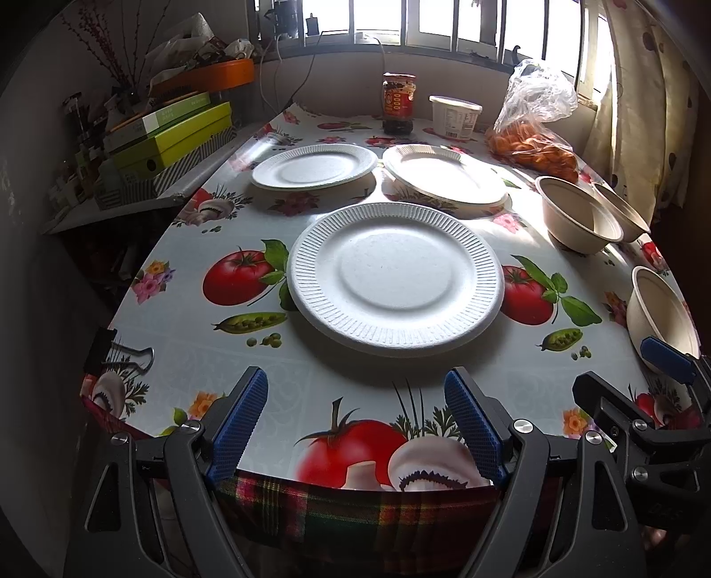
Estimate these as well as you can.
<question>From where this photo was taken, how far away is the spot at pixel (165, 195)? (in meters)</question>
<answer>0.367 meters</answer>
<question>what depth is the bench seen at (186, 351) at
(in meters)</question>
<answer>0.175 meters</answer>
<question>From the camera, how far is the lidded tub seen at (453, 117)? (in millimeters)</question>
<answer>448 millimeters</answer>
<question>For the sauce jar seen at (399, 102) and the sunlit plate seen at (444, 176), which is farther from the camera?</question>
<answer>the sauce jar</answer>
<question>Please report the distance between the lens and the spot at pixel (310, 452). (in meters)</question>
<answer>0.131 meters</answer>
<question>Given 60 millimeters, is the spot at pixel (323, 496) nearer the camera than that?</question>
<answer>no</answer>
